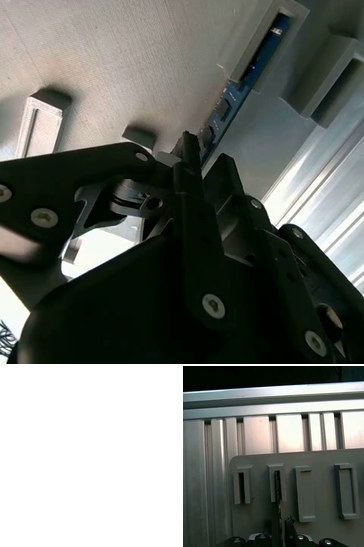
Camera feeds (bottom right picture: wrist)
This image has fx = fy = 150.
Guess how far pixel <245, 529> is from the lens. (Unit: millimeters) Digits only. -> 166
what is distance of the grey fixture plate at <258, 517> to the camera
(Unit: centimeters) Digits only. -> 16.8
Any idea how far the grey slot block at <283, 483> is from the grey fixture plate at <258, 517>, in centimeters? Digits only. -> 5.2
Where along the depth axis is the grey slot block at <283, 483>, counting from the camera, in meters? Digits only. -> 0.152
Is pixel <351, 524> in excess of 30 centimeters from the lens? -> No
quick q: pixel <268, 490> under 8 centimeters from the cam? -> No
